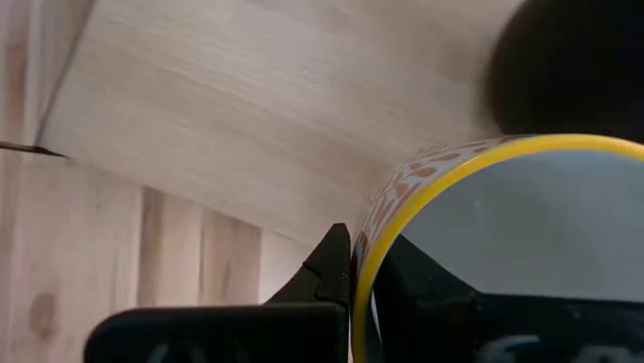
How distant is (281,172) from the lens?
19.8cm

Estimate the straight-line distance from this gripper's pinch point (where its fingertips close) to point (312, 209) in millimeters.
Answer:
91

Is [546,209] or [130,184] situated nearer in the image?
[546,209]

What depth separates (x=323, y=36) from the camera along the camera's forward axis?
20.0 cm

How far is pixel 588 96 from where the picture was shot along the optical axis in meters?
0.21

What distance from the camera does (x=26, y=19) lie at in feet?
0.78

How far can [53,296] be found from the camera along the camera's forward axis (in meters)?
0.23

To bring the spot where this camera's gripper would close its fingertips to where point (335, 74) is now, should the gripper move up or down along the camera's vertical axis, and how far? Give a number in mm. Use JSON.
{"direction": "up", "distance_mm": 85}

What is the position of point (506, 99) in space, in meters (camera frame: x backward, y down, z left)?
(-0.206, -0.053, -0.113)

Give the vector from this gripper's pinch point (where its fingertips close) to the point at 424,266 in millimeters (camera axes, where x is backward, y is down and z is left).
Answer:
(35, 1, -11)

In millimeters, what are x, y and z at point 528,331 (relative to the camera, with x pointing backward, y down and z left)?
(-36, 16, -22)

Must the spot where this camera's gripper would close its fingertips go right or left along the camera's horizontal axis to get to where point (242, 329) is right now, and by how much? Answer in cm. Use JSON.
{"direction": "left", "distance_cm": 2.0}

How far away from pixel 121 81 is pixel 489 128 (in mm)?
228

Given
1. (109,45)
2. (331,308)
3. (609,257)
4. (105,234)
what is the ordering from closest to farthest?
1. (331,308)
2. (609,257)
3. (109,45)
4. (105,234)

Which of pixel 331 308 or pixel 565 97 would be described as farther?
pixel 565 97

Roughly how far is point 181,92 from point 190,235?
0.10 metres

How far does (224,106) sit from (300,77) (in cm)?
4.9

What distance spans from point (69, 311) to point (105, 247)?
0.05 m

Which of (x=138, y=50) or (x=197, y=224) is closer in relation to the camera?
(x=138, y=50)

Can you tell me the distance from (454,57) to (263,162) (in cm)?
13.6

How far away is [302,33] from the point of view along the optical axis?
0.20 m

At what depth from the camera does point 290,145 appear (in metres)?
0.20

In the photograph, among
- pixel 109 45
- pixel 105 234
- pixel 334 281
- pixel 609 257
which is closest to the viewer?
pixel 334 281

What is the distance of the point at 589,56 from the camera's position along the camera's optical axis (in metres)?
0.21

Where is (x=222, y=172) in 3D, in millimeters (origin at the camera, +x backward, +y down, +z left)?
(-196, -6, 64)

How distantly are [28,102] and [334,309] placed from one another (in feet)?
1.00

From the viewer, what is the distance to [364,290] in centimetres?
7.3
